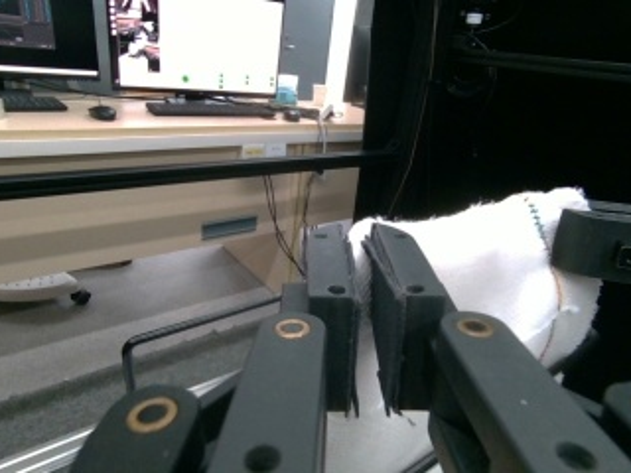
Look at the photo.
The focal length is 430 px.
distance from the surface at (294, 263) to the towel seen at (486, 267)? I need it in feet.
5.2 feet
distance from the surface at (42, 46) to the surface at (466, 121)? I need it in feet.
4.4 feet
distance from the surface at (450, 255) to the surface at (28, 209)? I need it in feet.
4.1 feet
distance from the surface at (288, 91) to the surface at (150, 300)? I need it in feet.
3.4 feet
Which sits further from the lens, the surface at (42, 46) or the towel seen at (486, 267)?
The surface at (42, 46)
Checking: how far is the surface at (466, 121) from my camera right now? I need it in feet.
4.5 feet
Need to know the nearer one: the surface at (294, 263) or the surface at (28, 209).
The surface at (28, 209)
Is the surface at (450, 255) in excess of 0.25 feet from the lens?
Yes
